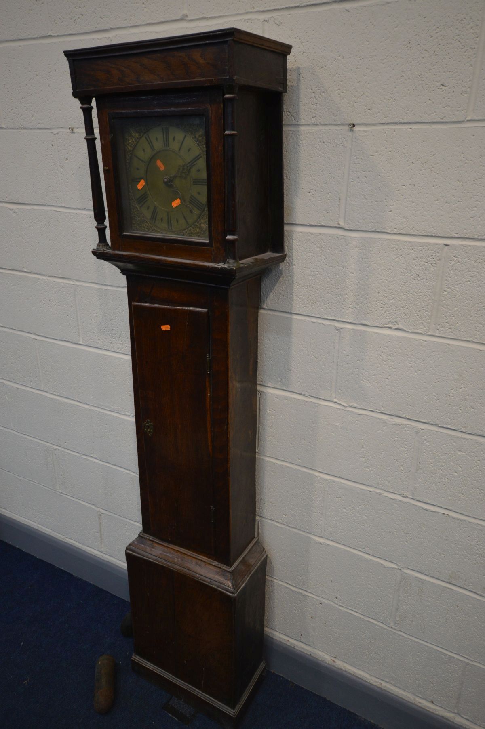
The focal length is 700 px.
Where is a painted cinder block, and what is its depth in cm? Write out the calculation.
Pixel: (365, 645)
Endpoints: (266, 598), (458, 689)
Size in pixels = √((458 - 266)² + (689 - 598)²) = 212 px
Actual size ≈ 41.0 cm
Distance = focal length · actual size / size in pixels = 700 · 41.0 / 212 = 135.4 cm
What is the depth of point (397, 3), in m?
0.99
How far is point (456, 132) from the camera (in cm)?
100.1
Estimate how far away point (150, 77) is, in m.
0.99
